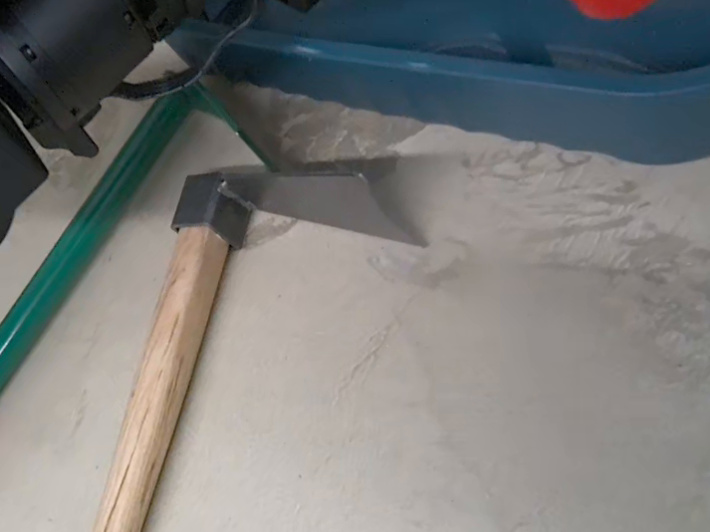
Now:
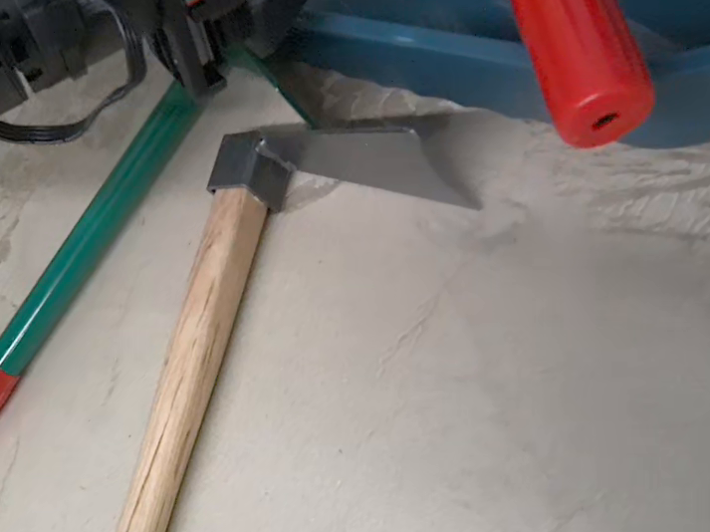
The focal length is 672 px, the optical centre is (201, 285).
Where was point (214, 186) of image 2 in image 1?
[178, 225]
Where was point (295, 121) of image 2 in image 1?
[254, 163]
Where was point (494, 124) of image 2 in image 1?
[437, 166]
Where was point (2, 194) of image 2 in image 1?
out of view
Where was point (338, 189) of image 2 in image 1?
[294, 228]
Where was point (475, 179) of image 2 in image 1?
[420, 219]
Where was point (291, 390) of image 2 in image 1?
[252, 418]
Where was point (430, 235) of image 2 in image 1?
[381, 270]
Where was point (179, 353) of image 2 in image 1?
[145, 384]
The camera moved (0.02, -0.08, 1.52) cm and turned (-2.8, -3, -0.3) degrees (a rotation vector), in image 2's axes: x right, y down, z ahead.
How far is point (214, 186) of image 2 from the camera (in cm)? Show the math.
Match in image 1: (178, 225)
Lens distortion: small
Corrected for the turn = (178, 225) rotated by (2.8, 3, 0.3) degrees = (214, 192)
Disparity in y = 192 − 186 = 6 px, too small to triangulate
Depth by eye ≈ 36.9 cm
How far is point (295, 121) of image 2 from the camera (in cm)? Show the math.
Match in image 1: (254, 163)
Lens distortion: small, but non-square pixels can throw off triangulation
Depth by eye ≈ 38.5 cm
